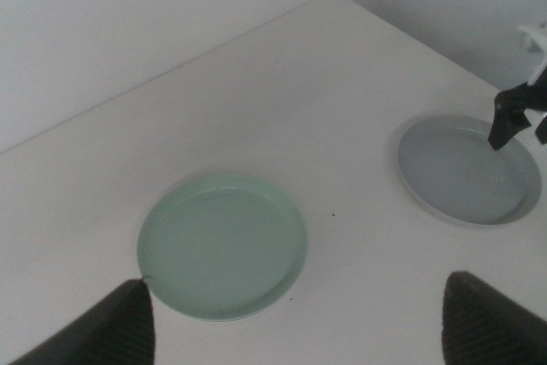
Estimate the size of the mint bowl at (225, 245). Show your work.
Actual size ≈ 18.8 cm
Edges: (138, 247), (306, 247)
Size in the image = 306 - 138 = 168 px
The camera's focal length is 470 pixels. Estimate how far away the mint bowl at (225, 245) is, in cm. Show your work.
Depth = focal length · actual size / size in the image = 470 · 18.8 / 168 = 52.6 cm
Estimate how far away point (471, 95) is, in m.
0.73
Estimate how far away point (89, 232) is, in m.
0.55
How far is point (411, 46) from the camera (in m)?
0.79
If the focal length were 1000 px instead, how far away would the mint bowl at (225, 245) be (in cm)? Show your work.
Depth = focal length · actual size / size in the image = 1000 · 18.8 / 168 = 111.9 cm
